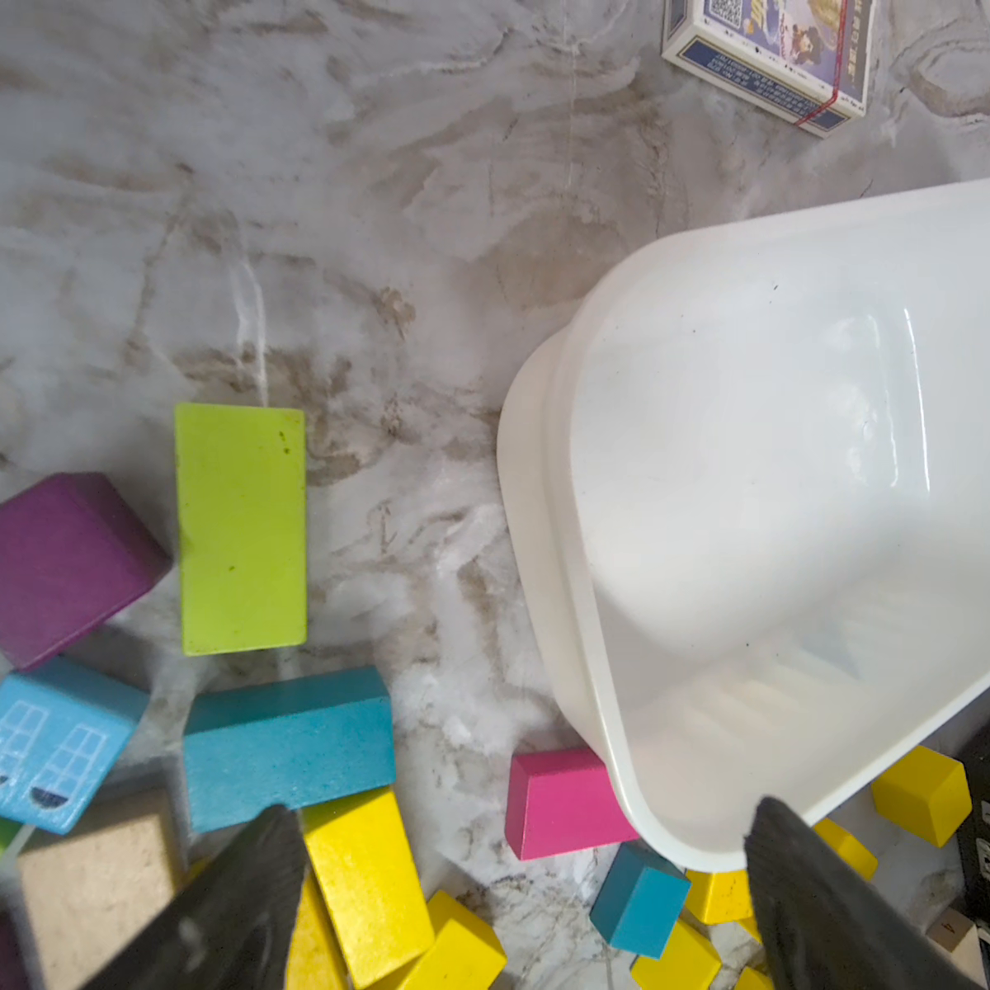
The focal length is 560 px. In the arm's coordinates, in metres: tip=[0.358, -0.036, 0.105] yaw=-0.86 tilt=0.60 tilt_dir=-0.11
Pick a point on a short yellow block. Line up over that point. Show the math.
Short yellow block: pixel (465, 960)
Spot straight below the gripper: (399, 666)
Gap right in the image ≈ 0.016 m
Gap up in the image ≈ -0.089 m
Image right, in the arm's axes = (cos(yaw), sin(yaw)) = (cos(-0.86), sin(-0.86)) = (0.652, -0.758)
Image up, in the arm's axes = (-sin(yaw), cos(yaw)) = (0.758, 0.652)
Move = gap right × image right + gap up × image up = 0.016 × (0.652, -0.758) + (-0.089) × (0.758, 0.652) = (-0.057, -0.070) m
Target = tip + move = (0.358, -0.036) + (-0.057, -0.070) = (0.301, -0.106) m
Distance to move = √((-0.057)² + (-0.070)²) = 0.090 m
Lined up before moving (within 0.02 m)? 0.090 ≥ 0.02, so no
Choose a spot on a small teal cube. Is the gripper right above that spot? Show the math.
Small teal cube: pixel (36, 754)
Spot straight below the gripper: (399, 666)
Gap right in the image ≈ -0.086 m
Gap up in the image ≈ -0.001 m
Image right, in the arm's axes = (cos(yaw), sin(yaw)) = (cos(-0.86), sin(-0.86)) = (0.652, -0.758)
Image up, in the arm's axes = (-sin(yaw), cos(yaw)) = (0.758, 0.652)
Move = gap right × image right + gap up × image up = -0.086 × (0.652, -0.758) + (-0.001) × (0.758, 0.652) = (-0.057, 0.065) m
Target = tip + move = (0.358, -0.036) + (-0.057, 0.065) = (0.301, 0.029) m
Distance to move = √((-0.057)² + 0.065²) = 0.086 m
Lined up (within 0.02 m)? 0.086 ≥ 0.02, so no
